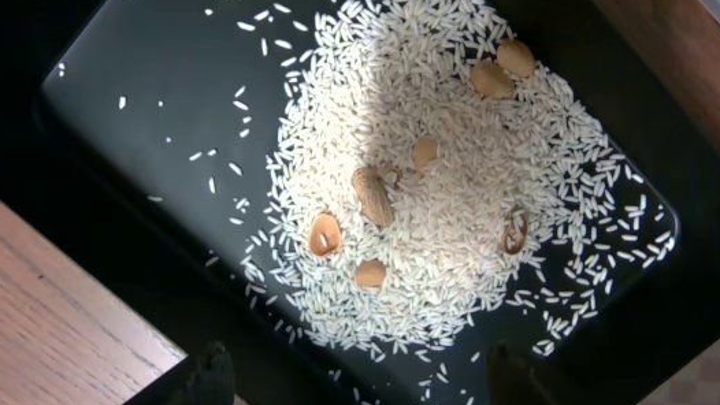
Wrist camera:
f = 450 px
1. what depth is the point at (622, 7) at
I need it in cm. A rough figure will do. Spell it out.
eighteen centimetres
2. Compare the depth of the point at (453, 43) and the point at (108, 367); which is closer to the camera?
the point at (453, 43)
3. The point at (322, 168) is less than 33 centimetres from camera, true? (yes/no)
yes
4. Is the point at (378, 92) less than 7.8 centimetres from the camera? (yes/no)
no
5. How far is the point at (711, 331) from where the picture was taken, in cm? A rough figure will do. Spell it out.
seventeen centimetres
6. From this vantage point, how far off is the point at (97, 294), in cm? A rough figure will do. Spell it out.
twenty centimetres
